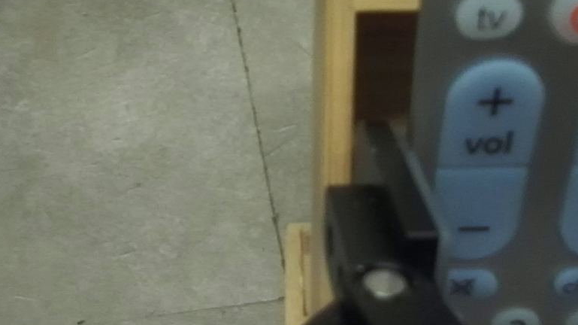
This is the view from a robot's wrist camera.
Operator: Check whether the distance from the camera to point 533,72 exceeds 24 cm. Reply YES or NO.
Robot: NO
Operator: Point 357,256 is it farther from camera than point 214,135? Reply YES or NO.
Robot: NO
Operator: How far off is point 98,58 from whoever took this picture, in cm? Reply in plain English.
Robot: Estimated at 31.9 cm.
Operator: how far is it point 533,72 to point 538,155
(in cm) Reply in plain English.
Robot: Straight line: 1.6 cm.
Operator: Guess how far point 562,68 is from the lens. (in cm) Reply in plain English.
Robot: Looks like 12.8 cm.
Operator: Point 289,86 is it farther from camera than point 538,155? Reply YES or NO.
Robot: YES
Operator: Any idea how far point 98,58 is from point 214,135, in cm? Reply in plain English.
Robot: About 5.6 cm.
